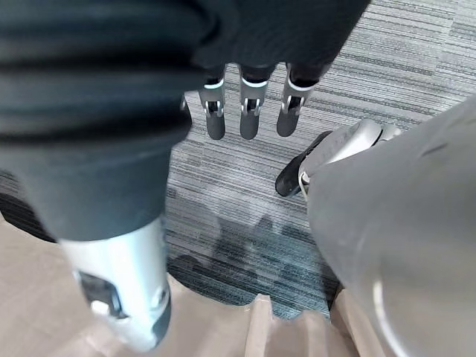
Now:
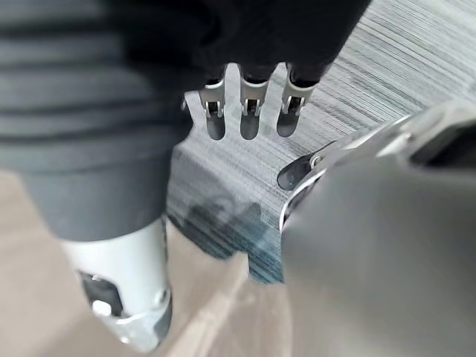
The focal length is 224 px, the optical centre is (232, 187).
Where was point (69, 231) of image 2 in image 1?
on the gripper
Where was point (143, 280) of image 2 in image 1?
on the gripper
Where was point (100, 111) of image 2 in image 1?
on the gripper
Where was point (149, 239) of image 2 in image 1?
on the gripper
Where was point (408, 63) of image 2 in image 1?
[385, 24]
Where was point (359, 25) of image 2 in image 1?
hidden
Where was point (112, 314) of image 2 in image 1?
on the gripper
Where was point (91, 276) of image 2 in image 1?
on the gripper
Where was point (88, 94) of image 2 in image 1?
moved
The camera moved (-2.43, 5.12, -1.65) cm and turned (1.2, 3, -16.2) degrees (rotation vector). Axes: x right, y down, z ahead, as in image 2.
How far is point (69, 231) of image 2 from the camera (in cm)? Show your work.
Same point in image 1: it moves with the camera, so can't triangulate
Depth ~ 5.6 cm
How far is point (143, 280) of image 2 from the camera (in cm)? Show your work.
Same point in image 1: it moves with the camera, so can't triangulate
Depth ~ 6.7 cm
